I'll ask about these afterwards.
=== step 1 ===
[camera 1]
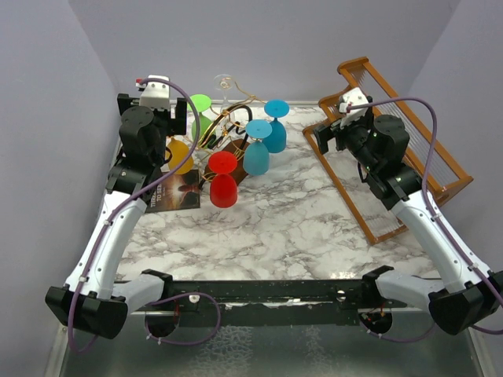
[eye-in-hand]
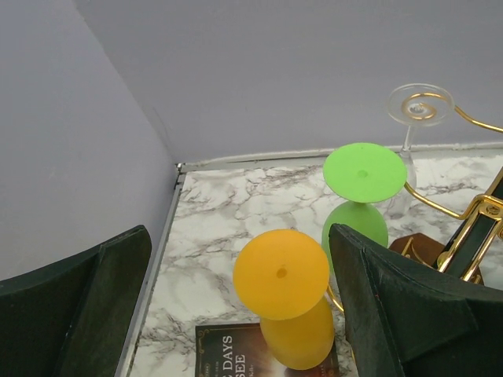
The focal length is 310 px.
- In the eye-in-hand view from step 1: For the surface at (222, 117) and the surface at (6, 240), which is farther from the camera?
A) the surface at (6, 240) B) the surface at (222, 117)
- B
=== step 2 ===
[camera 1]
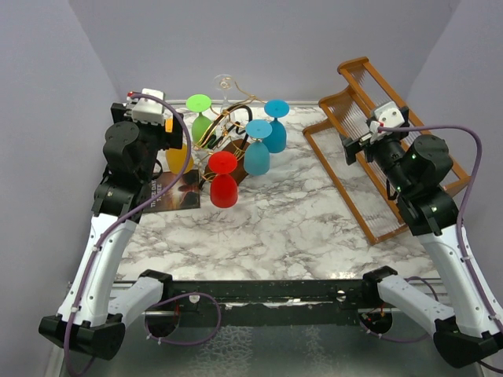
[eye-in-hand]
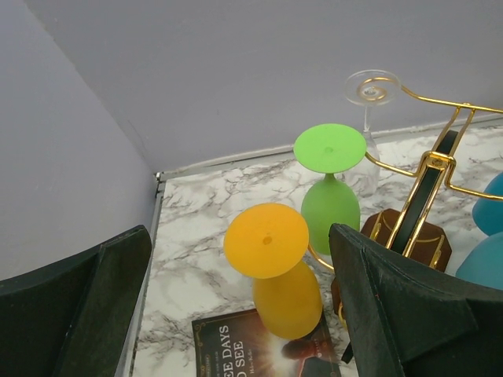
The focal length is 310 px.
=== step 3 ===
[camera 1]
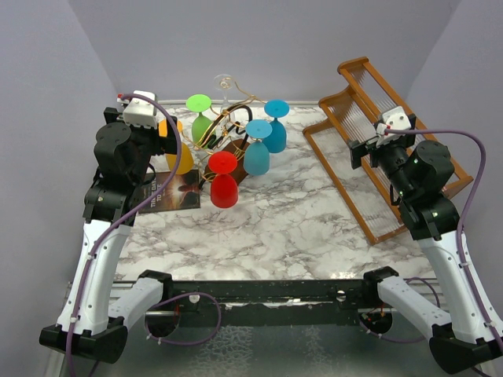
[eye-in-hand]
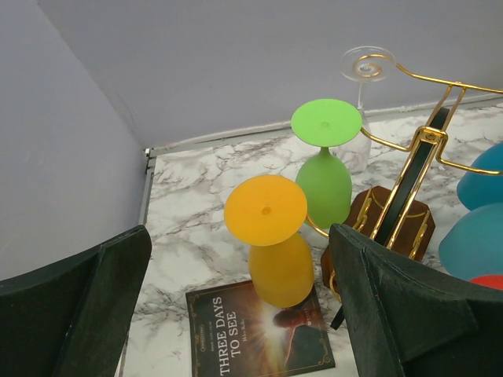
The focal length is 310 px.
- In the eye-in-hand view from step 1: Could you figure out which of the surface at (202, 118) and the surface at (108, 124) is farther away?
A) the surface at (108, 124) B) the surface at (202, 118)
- B
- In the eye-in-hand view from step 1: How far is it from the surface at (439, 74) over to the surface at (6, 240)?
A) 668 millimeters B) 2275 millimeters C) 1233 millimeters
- A
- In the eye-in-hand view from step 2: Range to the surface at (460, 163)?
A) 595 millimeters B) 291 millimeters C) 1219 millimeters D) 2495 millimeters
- A
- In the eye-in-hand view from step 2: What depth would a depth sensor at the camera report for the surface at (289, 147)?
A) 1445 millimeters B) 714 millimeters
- B
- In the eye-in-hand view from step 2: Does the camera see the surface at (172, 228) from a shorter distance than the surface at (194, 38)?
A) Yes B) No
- B
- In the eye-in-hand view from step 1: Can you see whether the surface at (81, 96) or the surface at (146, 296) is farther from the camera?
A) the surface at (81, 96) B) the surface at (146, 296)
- B
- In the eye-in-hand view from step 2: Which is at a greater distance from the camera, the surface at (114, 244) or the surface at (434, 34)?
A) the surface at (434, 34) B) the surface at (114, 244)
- A
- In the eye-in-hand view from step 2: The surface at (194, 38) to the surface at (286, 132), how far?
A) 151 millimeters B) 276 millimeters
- B
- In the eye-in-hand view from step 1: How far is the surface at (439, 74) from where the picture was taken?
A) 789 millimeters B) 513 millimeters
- B
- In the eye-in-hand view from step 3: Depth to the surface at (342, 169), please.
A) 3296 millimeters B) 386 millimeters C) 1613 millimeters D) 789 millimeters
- B
